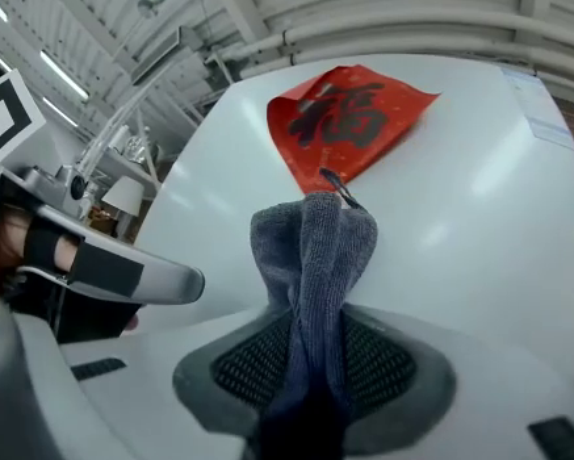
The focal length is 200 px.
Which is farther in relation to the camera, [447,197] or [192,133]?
[192,133]

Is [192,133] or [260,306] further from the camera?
[192,133]

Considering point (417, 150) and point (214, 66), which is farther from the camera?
point (214, 66)

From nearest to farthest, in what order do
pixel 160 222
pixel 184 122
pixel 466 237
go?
1. pixel 466 237
2. pixel 160 222
3. pixel 184 122

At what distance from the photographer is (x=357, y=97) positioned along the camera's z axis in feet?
0.55

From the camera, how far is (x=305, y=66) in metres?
0.24

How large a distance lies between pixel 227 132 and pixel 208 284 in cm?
20.1

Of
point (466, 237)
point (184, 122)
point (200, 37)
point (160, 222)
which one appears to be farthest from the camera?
point (200, 37)

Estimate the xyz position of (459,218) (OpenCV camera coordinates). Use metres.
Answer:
(0.116, -0.005, 0.106)

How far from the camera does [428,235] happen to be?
113 millimetres

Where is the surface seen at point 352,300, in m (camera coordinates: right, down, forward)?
(0.041, 0.046, 0.121)

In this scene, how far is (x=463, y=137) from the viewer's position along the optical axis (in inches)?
4.65

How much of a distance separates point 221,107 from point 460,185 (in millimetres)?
362

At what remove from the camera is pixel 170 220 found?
0.24 metres

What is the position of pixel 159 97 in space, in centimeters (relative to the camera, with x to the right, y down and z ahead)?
(-76.0, -72.4, 92.5)

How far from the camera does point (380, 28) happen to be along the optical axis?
0.73 meters

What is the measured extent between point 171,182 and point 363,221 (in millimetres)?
282

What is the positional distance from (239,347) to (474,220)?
15.6 cm

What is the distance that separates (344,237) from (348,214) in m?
0.01

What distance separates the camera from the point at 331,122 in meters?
0.17

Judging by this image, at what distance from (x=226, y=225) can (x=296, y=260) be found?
10.0 cm

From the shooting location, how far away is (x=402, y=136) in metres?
0.14

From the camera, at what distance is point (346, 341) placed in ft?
0.30
